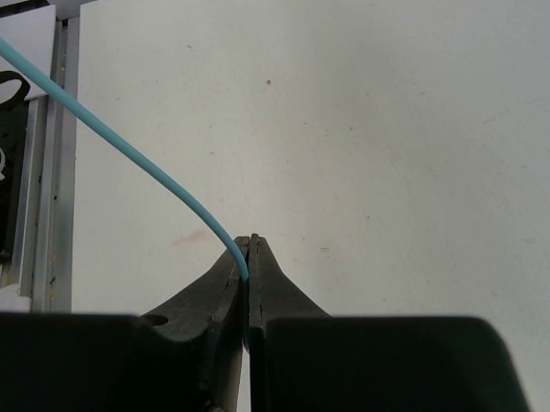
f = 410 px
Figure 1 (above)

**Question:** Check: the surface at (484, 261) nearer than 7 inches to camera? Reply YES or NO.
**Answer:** NO

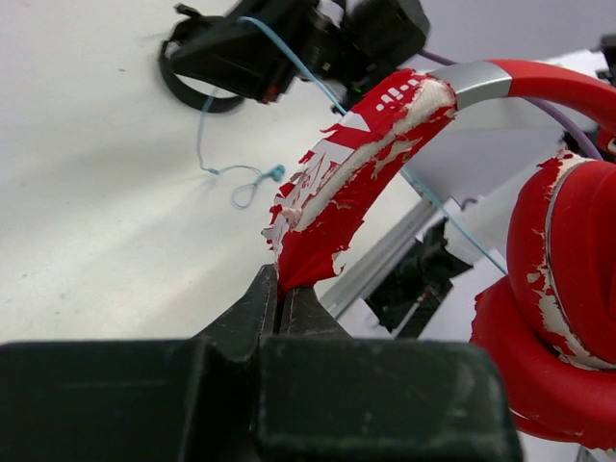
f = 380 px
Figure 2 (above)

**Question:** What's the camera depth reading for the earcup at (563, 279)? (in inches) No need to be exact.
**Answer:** 6

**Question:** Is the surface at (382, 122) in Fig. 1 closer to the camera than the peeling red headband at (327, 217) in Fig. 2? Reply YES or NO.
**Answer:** NO

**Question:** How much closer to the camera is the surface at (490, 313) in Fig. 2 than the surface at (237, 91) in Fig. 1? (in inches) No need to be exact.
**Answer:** 10

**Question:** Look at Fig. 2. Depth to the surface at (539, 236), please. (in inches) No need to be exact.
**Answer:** 6

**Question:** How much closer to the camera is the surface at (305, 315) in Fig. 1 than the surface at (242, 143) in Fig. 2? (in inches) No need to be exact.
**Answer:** 22

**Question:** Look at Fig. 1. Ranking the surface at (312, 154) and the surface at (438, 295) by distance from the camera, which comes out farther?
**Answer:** surface at (312, 154)

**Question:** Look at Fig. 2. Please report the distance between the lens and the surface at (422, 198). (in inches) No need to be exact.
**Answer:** 32

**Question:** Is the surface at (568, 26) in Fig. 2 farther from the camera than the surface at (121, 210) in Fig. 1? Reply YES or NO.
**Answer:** YES

